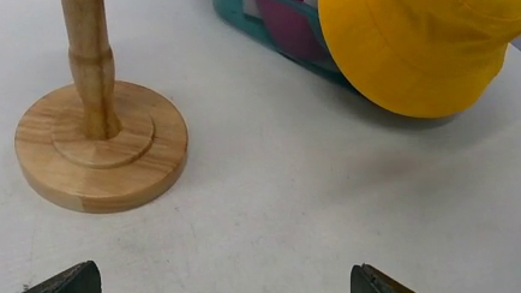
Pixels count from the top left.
Suppose a hand presses on the camera-view left side of the yellow hat and shoves it sideways; will the yellow hat go toward the gripper or away from the gripper? -> away from the gripper
If I add a logo on one half, which half makes it overlap the yellow hat, right or left? -> right
Would the test x > width / 2 evaluate to true for the round wooden stand at x=102, y=143? -> no
